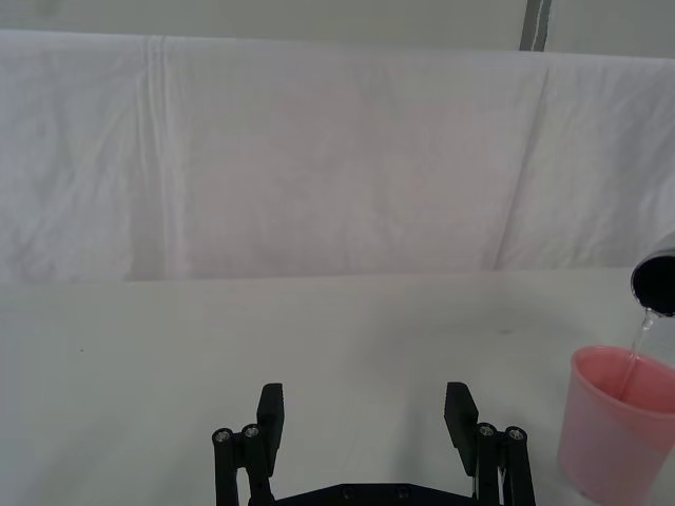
I'd like the distance from the camera to the surface at <506, 60>. Say it as you would aloud. -> Fifty-three centimetres
Measure the surface at <485, 408> to the surface at <506, 60>, straight line. Say it as you would aloud. -> Forty-three centimetres
How far do you reckon the surface at <207, 46> is from the surface at <564, 290>? Say it as you would aloud. -> Fifty-five centimetres
The surface at <562, 76> — depth? Say it as you would aloud. -> Fifty-five centimetres
Judging from the image, how far is the surface at <25, 233> from the surface at <562, 76>? Say it as you would aloud. -> Seventy-five centimetres
